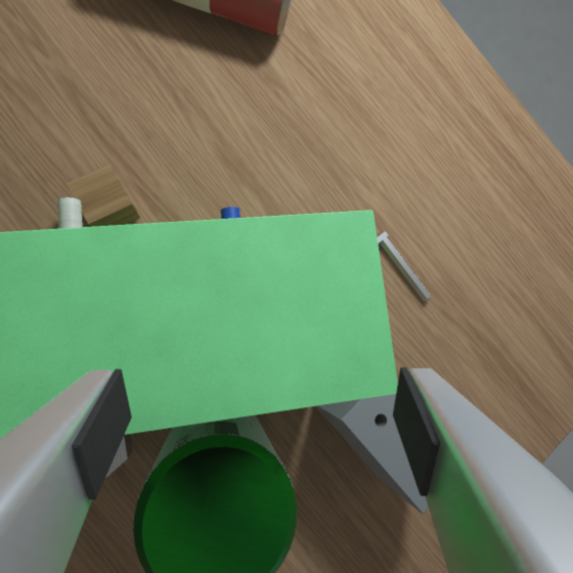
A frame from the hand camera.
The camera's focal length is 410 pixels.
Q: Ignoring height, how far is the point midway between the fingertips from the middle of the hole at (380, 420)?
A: Around 8.9cm.
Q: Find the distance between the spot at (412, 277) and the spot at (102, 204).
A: Around 22.7cm.
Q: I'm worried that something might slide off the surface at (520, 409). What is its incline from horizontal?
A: Around 0 deg.
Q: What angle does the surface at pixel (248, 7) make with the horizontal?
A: Around 77 deg.
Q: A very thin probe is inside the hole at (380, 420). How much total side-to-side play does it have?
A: Around 0.8cm.
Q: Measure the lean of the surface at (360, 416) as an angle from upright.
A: Around 90 deg.
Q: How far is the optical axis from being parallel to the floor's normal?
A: Around 13 deg.
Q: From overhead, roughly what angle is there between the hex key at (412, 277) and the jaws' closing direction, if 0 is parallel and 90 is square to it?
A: Around 53 deg.
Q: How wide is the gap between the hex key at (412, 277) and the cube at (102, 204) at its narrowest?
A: Around 16.3cm.
